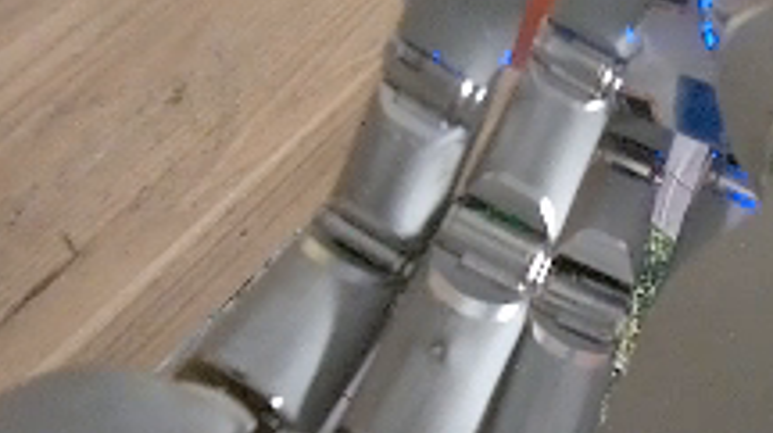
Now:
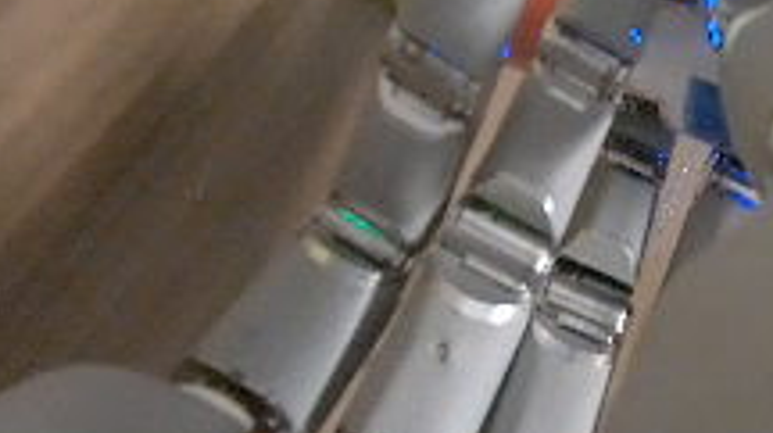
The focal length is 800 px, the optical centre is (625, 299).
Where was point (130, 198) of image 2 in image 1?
out of view
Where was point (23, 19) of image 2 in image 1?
out of view
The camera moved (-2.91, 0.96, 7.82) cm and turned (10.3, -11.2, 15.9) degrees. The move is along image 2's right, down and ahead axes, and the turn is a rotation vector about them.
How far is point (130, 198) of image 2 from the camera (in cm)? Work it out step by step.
Match in image 1: out of view, so can't triangulate
Depth: about 12.9 cm
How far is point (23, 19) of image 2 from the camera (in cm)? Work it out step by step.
Match in image 1: out of view, so can't triangulate
Depth: about 10.5 cm
